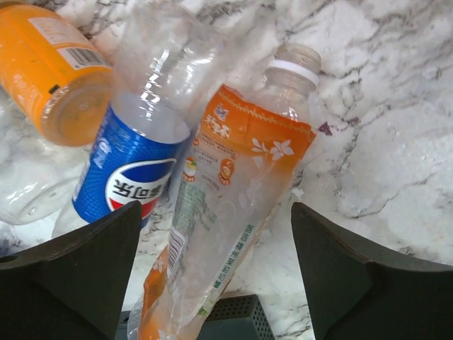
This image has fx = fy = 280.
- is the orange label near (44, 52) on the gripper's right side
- No
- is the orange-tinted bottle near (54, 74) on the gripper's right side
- No
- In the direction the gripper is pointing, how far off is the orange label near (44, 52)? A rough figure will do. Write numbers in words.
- Eighty-one millimetres
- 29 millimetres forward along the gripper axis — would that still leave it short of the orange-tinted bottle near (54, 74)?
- Yes
